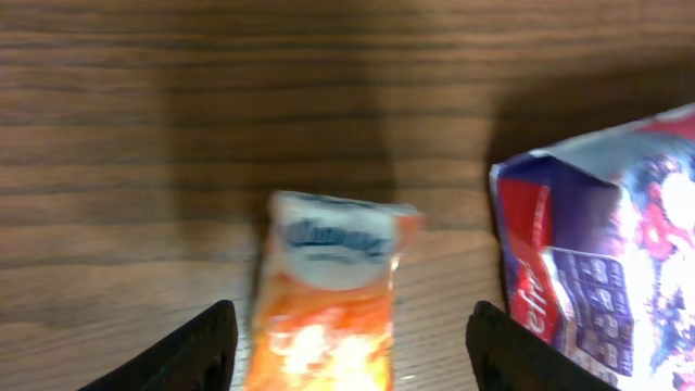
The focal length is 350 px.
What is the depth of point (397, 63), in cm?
13.7
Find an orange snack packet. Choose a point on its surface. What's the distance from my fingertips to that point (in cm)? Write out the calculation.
Where the fingertips would meet: pixel (347, 320), depth ≈ 9.5 cm
Orange snack packet: pixel (339, 240), depth ≈ 10.9 cm
Ahead = object depth − fingertip depth = 10.9 − 9.5 = 1.4 cm
Right of the fingertips ≈ -0.3 cm
Down from the fingertips ≈ -2.0 cm
Straight-line distance = √(ahead² + right² + down²) = √(1.4² + (-0.3)² + (-2.0)²) = 2.5 cm
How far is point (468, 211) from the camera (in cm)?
15.2
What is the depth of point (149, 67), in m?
0.117
